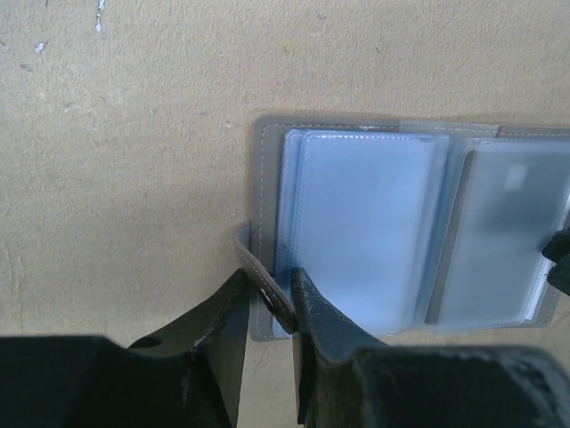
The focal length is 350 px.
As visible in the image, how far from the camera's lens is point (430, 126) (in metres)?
0.145

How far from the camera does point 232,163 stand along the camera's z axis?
0.445 feet

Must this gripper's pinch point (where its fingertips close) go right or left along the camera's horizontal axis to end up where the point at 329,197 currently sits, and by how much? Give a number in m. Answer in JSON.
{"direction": "right", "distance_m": 0.024}

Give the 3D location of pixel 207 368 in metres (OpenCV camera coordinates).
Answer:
(-0.015, 0.027, 0.062)

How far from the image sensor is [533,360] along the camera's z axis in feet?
0.106

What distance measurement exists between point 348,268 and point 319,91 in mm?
75

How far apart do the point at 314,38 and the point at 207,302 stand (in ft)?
0.323

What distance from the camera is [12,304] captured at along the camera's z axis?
13.9cm

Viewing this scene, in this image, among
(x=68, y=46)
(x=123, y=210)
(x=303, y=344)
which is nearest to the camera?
(x=303, y=344)

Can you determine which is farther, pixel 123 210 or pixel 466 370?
pixel 123 210

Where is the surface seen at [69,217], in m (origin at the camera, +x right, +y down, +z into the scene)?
(-0.084, 0.000, 0.131)

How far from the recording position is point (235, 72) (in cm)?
12.4

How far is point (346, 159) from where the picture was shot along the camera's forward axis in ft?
0.444

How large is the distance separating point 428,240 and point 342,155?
0.057 m

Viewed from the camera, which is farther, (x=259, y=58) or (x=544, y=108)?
(x=544, y=108)

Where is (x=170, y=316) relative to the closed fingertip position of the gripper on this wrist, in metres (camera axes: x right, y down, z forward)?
(-0.045, 0.019, 0.006)

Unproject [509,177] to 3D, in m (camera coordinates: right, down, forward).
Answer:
(0.094, -0.017, 0.146)

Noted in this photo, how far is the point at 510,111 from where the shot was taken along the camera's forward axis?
0.150m

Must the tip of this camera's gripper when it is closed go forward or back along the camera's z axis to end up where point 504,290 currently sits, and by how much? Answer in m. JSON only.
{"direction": "forward", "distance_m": 0.020}

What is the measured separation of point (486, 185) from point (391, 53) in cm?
6.8

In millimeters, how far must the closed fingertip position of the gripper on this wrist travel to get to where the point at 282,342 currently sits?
44

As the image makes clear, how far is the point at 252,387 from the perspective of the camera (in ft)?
0.584

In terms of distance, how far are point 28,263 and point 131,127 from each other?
0.224 ft

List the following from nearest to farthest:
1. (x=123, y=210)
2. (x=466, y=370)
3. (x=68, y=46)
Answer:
(x=466, y=370), (x=68, y=46), (x=123, y=210)

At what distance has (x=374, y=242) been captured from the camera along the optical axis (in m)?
0.149

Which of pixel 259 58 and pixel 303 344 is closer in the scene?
pixel 303 344

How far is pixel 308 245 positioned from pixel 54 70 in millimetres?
110
